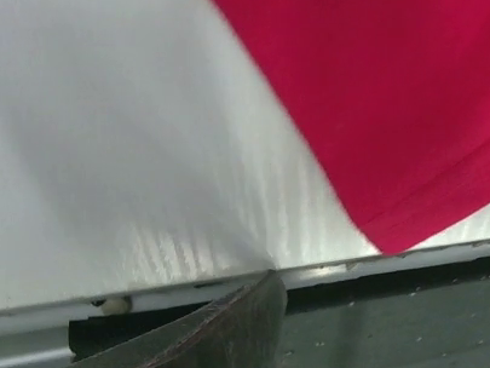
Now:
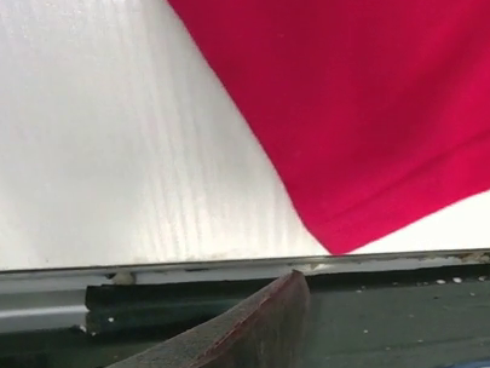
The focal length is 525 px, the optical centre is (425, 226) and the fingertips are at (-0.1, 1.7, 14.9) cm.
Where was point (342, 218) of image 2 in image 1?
[399, 209]
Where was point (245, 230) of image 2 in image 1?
[271, 236]
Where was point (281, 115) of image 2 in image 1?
[320, 77]
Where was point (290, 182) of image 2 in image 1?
[332, 168]
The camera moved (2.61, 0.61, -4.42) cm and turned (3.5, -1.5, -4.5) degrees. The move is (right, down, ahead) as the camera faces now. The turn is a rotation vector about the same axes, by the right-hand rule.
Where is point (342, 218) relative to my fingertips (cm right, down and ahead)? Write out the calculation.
In image 1: (399, 209)
Lens distortion: small
Corrected for the turn = (399, 209) rotated by (-3.5, 1.5, 4.5) degrees = (413, 240)
Disparity in x = 413 - 342 = 71 px
Pixels from centre = 413 - 425 = -12 px
Depth = (focal length * move right - pixels from centre * move ahead) / disparity = (525 * 2.61 - (-12) * (-4.42)) / 71 = (1370.25 - 53.04) / 71 = 1317.21 / 71 = 18.6 cm
Right of the camera = (x - centre x) * depth / focal length = (342 - 425) * 18.6 / 525 = -2.9 cm
Down from the camera = (y - centre y) * depth / focal length = (218 - 226) * 18.6 / 525 = -0.3 cm
From the fingertips = (right, down, depth) - fingertips = (-2.9, -0.3, 18.6) - (-0.1, 1.7, 14.9) = (-2.8, -2.0, 3.7) cm
Between the fingers? no
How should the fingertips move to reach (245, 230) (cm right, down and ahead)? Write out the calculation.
In image 1: (271, 236)
Lens distortion: small
Corrected for the turn = (271, 236) rotated by (-3.5, 1.5, 4.5) degrees = (284, 256)
Disparity in x = 284 - 245 = 39 px
Pixels from centre = 284 - 425 = -141 px
Depth = (focal length * move right - pixels from centre * move ahead) / disparity = (525 * 2.61 - (-141) * (-4.42)) / 39 = (1370.25 - 623.22) / 39 = 747.03 / 39 = 19.2 cm
Right of the camera = (x - centre x) * depth / focal length = (245 - 425) * 19.2 / 525 = -6.6 cm
Down from the camera = (y - centre y) * depth / focal length = (230 - 226) * 19.2 / 525 = 0.1 cm
From the fingertips = (right, down, depth) - fingertips = (-6.6, 0.1, 19.2) - (-0.1, 1.7, 14.9) = (-6.5, -1.6, 4.3) cm
Between the fingers? no
